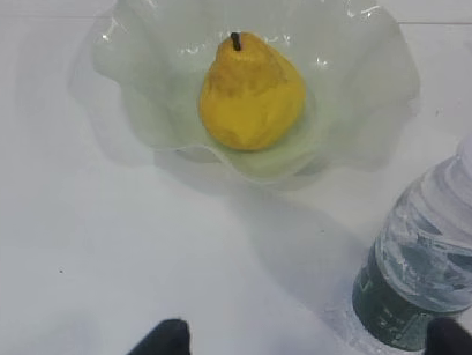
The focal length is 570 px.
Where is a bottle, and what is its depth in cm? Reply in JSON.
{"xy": [447, 242], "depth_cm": 24.2}
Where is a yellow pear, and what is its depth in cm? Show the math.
Pixel: (254, 91)
Opposite edges: (217, 139), (279, 53)
Size in the image = √((279 - 217)² + (139 - 53)²) = 106 px
Physical size ≈ 6.9 cm
Distance = focal length · physical size / size in the image = 570 · 6.9 / 106 = 37.1 cm
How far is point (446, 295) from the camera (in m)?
0.260
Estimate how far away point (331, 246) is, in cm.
37.7
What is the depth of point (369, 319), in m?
0.308
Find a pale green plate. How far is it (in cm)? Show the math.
Pixel: (170, 22)
Opposite edges: (111, 15), (398, 110)
Size in the image = √((398 - 111)² + (110 - 15)²) = 302 px
Physical size ≈ 20.8 cm
Distance = focal length · physical size / size in the image = 570 · 20.8 / 302 = 39.3 cm
